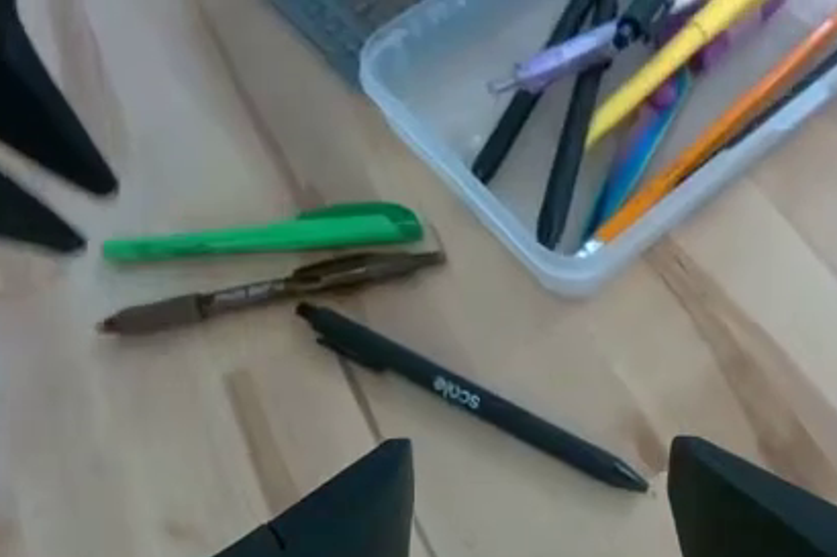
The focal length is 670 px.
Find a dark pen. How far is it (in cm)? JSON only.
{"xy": [348, 339], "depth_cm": 24.9}
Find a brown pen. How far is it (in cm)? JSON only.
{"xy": [348, 272], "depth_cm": 26.4}
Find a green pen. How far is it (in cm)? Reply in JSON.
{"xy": [358, 223], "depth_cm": 26.4}
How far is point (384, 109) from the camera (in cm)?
25.3
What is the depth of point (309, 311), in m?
0.255
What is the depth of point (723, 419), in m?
0.229
